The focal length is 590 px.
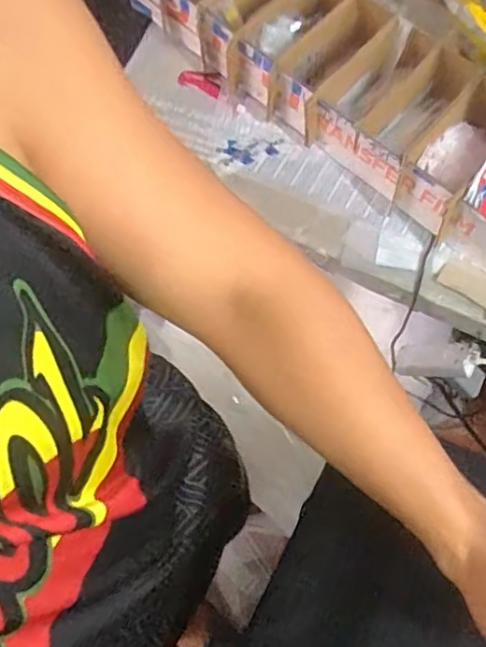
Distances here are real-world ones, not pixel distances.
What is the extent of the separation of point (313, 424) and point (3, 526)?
184 mm

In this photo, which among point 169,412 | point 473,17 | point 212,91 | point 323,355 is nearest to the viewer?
point 323,355

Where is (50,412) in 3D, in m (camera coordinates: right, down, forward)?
(-0.074, 0.036, 0.244)

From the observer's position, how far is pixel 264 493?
1108 millimetres

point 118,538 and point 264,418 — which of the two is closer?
point 118,538

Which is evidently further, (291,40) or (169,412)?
(291,40)

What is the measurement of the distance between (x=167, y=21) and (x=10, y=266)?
2.371 feet

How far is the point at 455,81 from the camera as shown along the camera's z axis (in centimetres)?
70.4

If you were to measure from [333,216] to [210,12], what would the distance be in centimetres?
28.8

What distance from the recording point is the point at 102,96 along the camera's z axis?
0.262 m

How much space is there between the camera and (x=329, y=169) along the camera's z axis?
731 mm

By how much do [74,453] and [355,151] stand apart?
529 mm

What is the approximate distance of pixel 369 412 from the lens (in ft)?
1.128

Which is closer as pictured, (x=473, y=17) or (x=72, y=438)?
(x=72, y=438)

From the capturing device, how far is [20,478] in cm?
24.3

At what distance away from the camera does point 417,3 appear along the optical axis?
0.847 m

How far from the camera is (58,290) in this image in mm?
237

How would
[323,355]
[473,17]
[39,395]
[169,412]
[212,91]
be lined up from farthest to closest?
[212,91], [473,17], [169,412], [323,355], [39,395]

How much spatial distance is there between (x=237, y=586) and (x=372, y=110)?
100.2cm

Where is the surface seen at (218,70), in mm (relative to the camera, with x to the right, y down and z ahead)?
(-27, -326, 805)

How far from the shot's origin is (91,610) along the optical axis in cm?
34.2

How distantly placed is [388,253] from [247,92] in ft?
0.986

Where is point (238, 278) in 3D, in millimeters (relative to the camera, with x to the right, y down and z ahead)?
(-1, -23, 323)
